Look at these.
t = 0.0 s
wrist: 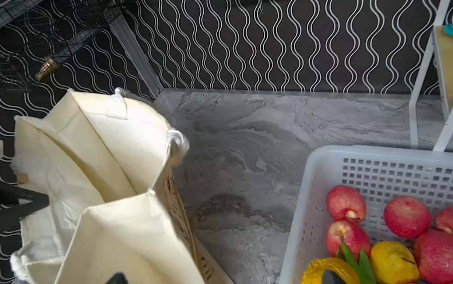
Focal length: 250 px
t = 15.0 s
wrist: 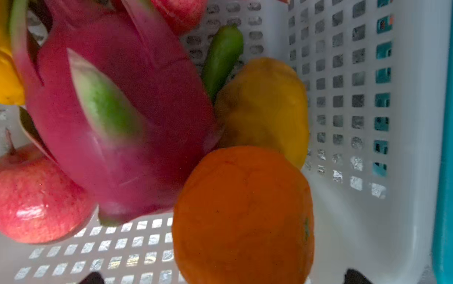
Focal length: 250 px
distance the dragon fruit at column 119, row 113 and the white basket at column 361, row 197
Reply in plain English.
12.6 cm
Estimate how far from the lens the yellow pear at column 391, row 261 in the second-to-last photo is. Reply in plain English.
30.9 cm, roughly.
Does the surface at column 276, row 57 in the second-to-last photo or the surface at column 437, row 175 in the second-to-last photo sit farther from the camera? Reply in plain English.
My answer is the surface at column 276, row 57 in the second-to-last photo.
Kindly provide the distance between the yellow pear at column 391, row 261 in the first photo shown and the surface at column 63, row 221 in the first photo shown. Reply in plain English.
Somewhere around 41.3 cm.
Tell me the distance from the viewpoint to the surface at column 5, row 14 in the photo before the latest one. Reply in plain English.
It's roughly 53.5 cm from the lens.
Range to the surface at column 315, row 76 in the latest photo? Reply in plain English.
Approximately 15.8 cm.
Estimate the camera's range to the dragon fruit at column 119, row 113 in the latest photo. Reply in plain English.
9.1 cm or so.
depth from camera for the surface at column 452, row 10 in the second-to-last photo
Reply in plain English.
It's roughly 44.4 cm from the lens.
